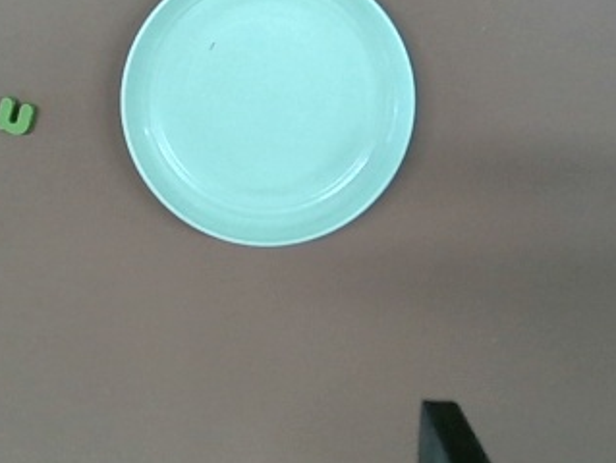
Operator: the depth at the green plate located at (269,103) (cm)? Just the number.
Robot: 52
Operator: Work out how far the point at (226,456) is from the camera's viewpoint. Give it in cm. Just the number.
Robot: 62
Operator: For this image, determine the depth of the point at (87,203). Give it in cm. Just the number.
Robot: 54
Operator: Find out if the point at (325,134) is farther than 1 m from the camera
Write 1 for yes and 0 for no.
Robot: 0
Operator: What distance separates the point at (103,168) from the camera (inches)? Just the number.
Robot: 21
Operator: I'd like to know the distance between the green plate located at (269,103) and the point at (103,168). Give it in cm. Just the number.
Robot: 13
